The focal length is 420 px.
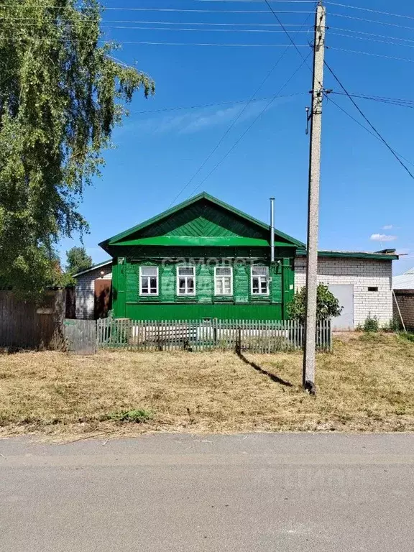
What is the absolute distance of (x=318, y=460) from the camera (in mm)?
4578

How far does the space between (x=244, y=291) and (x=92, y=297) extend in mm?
8342

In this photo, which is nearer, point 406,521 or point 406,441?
point 406,521

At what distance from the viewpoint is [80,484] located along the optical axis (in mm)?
3934

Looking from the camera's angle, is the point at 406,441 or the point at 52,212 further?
the point at 52,212

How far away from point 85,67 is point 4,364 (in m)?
8.74

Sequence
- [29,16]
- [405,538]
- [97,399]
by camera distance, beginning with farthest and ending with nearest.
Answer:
[29,16] > [97,399] > [405,538]

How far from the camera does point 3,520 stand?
130 inches

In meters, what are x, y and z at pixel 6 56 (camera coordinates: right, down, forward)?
(-5.50, -6.01, 11.37)

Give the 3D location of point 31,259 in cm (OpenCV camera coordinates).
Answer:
(-476, -46, 1126)

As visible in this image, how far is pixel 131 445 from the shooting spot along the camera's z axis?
497 centimetres

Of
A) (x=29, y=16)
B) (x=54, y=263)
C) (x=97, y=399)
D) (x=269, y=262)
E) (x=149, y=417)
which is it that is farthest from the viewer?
(x=269, y=262)

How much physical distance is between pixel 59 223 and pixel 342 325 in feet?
42.9

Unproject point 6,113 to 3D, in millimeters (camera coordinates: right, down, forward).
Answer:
(-5350, -4332, 11102)

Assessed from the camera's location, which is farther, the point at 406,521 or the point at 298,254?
the point at 298,254

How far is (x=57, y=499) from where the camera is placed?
143 inches

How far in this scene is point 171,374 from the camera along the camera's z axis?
9.66m

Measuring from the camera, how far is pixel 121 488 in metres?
3.87

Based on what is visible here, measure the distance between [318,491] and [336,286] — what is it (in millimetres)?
16089

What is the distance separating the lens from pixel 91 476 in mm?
4113

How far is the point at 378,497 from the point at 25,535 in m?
2.96

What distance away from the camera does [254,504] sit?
3.58 meters

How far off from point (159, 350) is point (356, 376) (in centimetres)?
637
